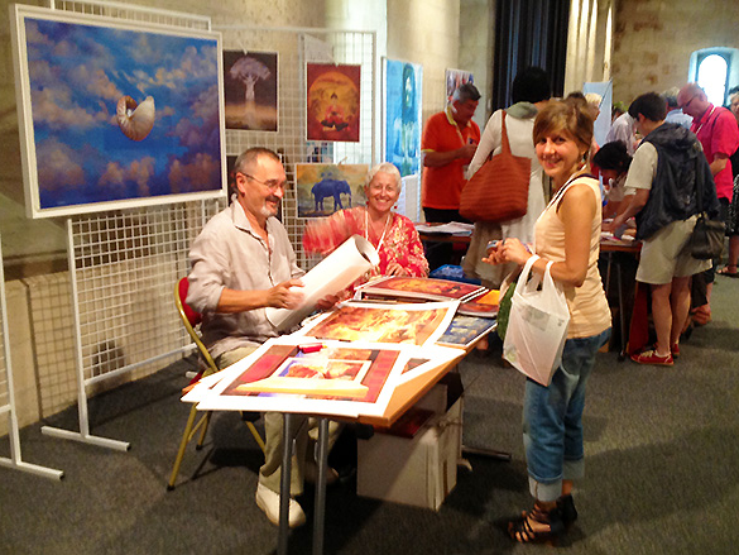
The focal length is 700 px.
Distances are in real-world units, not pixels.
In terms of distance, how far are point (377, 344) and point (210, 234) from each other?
0.85m

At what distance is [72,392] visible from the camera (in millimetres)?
3507

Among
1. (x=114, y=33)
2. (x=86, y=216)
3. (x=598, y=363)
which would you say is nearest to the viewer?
(x=114, y=33)

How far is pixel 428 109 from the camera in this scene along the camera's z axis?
641cm

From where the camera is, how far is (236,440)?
10.2ft

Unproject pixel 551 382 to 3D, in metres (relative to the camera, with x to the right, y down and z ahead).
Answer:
(0.56, 0.32, 2.13)

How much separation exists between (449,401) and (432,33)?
4.55 metres

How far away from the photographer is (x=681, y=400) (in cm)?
363

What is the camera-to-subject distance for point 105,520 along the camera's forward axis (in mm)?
2495

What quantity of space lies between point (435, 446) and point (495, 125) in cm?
190

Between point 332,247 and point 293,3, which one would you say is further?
point 293,3

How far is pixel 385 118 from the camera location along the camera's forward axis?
517cm

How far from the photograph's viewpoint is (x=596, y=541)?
234cm

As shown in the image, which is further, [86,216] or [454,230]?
[454,230]

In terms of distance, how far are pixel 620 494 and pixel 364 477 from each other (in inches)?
39.0

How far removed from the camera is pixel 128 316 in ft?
12.2

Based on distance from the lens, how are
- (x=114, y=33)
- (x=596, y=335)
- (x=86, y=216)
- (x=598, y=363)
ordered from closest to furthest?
(x=596, y=335) < (x=114, y=33) < (x=86, y=216) < (x=598, y=363)

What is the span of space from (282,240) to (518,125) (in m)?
1.56

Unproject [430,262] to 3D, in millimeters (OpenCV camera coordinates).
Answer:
(423, -105, 4860)

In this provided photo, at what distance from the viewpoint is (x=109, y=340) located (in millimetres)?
3649

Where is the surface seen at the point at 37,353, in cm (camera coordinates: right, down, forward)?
(-155, 35, 331)

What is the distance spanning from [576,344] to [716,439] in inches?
59.8

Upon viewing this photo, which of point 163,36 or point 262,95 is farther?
point 262,95
